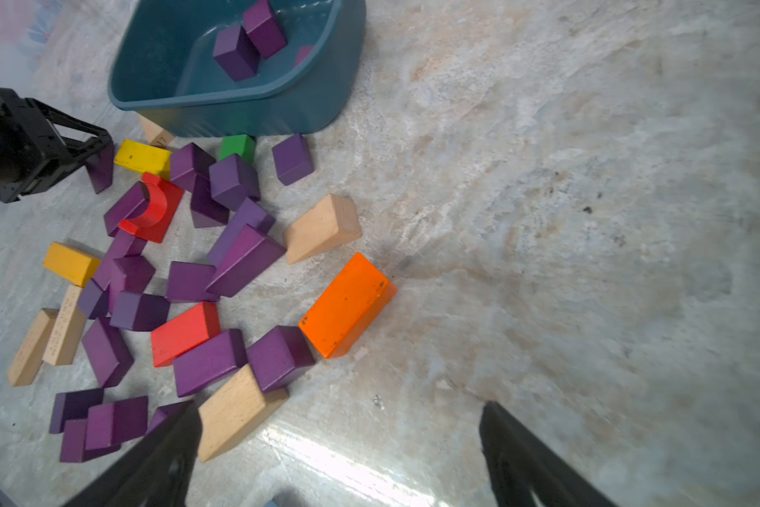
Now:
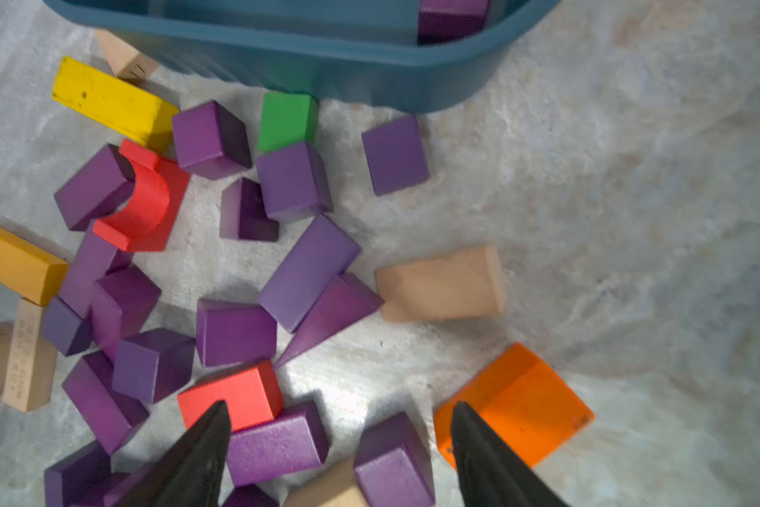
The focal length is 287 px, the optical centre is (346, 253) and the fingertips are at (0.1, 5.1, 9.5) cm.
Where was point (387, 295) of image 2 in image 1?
[288, 244]
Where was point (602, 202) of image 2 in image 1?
[413, 165]
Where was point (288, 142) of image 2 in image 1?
[228, 156]
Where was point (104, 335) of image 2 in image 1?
[114, 301]
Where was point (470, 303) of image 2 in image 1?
[325, 230]
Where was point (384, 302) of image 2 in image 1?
[286, 250]
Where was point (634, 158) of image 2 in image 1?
[428, 137]
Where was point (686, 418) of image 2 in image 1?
[483, 298]
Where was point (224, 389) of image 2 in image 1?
[179, 321]
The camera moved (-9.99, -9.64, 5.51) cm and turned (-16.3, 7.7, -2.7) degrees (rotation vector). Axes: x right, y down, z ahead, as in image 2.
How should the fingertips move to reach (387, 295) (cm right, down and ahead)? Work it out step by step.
Same point in image 1: (288, 244)
Lens distortion: small
Without the rotation = (288, 244) rotated by (16.3, -7.7, 2.7) degrees = (244, 153)
Shift in x = 244 - 387 = -143 px
Pixels from centre = 244 - 346 = -102 px
Depth = (focal length * move right - pixels from centre * move ahead) / shift = (287 * (-9.99) - (-102) * 5.51) / (-143) = (-2867.13 - (-562.02)) / (-143) = -2305.11 / (-143) = 16.1 cm
Right of the camera: about 2.3 cm
Down from the camera: about 2.2 cm
Offset = (right, down, depth) - fingertips = (2.3, 2.2, 16.1) - (0.1, 5.1, 9.5) = (2.2, -2.9, 6.6) cm
Is that point where the fingertips would close? no
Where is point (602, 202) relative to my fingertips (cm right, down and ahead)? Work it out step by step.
Same point in image 1: (413, 165)
Lens distortion: small
Without the rotation = (413, 165) rotated by (16.3, -7.7, 2.7) degrees = (386, 71)
Shift in x = 386 - 602 = -216 px
Pixels from centre = 386 - 346 = 40 px
Depth = (focal length * move right - pixels from centre * move ahead) / shift = (287 * (-9.99) - 40 * 5.51) / (-216) = (-2867.13 - 220.4) / (-216) = -3087.53 / (-216) = 14.3 cm
Right of the camera: about 12.9 cm
Down from the camera: about -2.4 cm
Offset = (right, down, depth) - fingertips = (12.9, -2.4, 14.3) - (0.1, 5.1, 9.5) = (12.8, -7.5, 4.8) cm
Is that point where the fingertips would close? no
